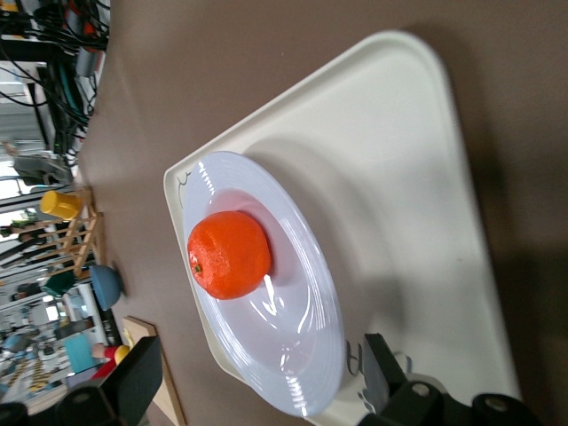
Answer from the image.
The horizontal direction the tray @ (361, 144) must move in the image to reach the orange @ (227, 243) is left.
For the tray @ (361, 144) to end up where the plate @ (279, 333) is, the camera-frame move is 50mm to the left, 152mm down and 125mm forward.
